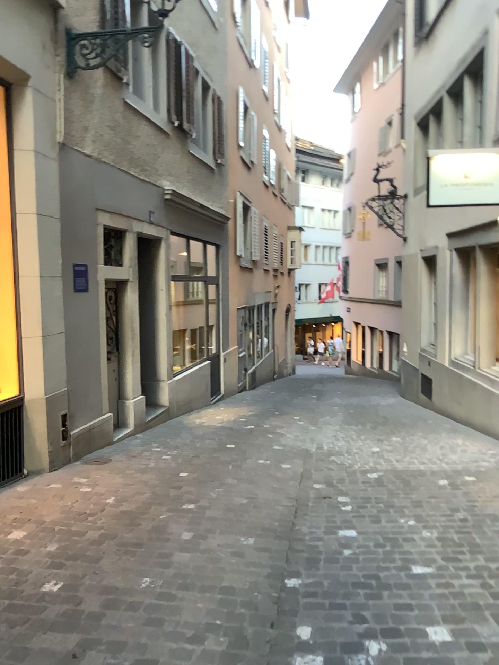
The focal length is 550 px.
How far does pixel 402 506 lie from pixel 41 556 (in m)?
2.46

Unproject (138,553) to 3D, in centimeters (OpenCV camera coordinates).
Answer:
(-63, 130, 314)

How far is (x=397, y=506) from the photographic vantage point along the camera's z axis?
13.1 ft

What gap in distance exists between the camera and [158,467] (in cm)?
495

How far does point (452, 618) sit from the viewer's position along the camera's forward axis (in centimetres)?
250

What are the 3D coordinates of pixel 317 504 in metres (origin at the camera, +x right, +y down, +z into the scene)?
(0.51, 1.33, 4.11)

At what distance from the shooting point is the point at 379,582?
2.86 meters

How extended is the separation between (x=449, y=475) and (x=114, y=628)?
332cm

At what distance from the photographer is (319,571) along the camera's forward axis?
2.99 metres

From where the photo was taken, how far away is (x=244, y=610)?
8.44 feet

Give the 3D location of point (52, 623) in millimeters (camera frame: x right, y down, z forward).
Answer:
(-861, 1308, 2414)

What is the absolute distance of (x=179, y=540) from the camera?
334 cm

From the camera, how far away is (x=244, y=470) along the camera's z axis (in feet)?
16.4

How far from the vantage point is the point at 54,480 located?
450 centimetres
